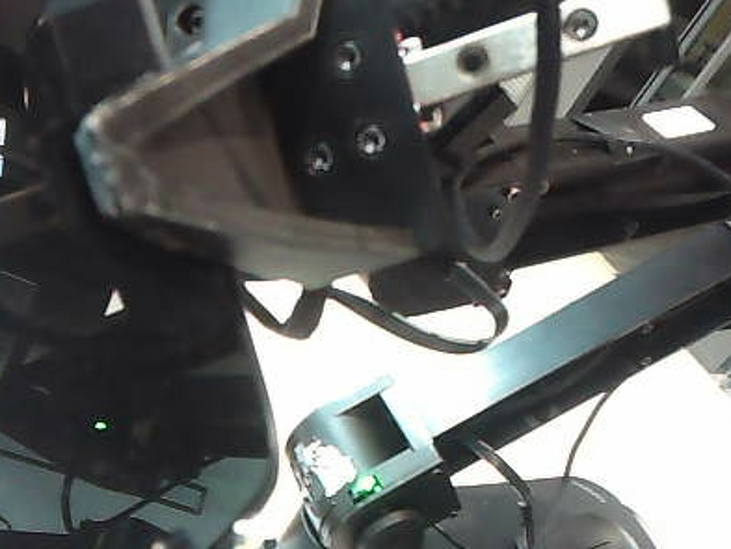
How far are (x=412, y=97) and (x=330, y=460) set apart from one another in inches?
10.52

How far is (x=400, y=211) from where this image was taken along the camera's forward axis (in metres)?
0.16

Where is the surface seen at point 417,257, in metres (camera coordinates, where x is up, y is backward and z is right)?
(0.003, -0.161, 0.010)

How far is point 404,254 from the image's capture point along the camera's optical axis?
158 millimetres

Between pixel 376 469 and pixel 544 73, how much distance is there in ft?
0.85

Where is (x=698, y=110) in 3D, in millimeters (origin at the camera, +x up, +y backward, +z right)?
(64, -347, 131)

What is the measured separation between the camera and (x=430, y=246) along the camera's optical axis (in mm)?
159

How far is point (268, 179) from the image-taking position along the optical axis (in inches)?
5.77

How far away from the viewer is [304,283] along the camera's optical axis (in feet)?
0.53

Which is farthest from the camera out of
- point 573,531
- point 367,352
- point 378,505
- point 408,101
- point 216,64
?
point 367,352

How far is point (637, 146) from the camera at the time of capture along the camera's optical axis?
31.9 cm

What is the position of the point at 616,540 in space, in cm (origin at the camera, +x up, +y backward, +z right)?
(-17.9, -56.6, 16.9)

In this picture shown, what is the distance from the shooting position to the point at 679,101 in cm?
35.1

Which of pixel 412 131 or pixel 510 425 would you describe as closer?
pixel 412 131

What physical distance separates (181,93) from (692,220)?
0.935ft

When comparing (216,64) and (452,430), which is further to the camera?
(452,430)

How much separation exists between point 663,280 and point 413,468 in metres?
0.14

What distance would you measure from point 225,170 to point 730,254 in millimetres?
298

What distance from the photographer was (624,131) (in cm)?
32.2

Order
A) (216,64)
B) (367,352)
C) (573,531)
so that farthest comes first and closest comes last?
(367,352) > (573,531) > (216,64)

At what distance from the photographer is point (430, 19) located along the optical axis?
0.18 meters

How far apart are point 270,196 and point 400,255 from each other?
1.10 inches
